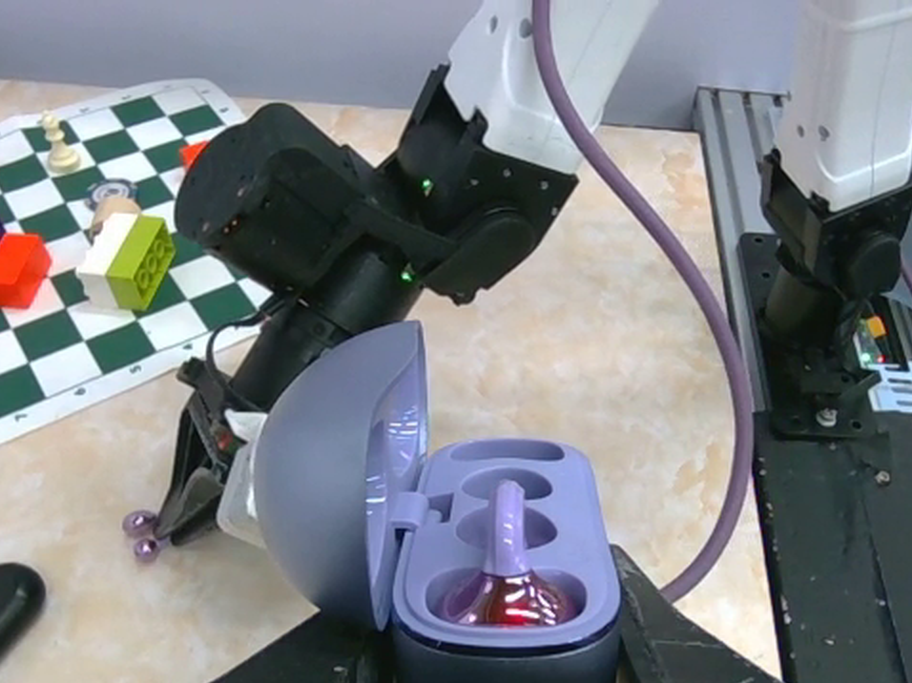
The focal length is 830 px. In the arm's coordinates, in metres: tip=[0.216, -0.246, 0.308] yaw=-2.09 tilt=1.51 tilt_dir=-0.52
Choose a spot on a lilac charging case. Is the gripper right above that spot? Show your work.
Lilac charging case: at (371, 506)
Going straight down, the gripper lands at: (505, 564)
Offset right in the picture ≈ -0.016 m
Offset up in the picture ≈ -0.023 m (as if seen from straight overhead; perspective puts the point's pixel above the landing spot)
Picture right, in the arm's axes = (cos(yaw), sin(yaw)) = (cos(-2.09), sin(-2.09)) = (-0.496, -0.868)
Picture up, in the arm's axes = (-sin(yaw), cos(yaw)) = (0.868, -0.496)
Move = offset right × picture right + offset up × picture up = -0.016 × (-0.496, -0.868) + (-0.023) × (0.868, -0.496) = (-0.012, 0.025) m
Target = tip + move = (0.216, -0.246) + (-0.012, 0.025) = (0.204, -0.221) m
Length of the move = √((-0.012)² + 0.025²) = 0.028 m
Lined up (within 0.02 m)? 0.028 ≥ 0.02, so no
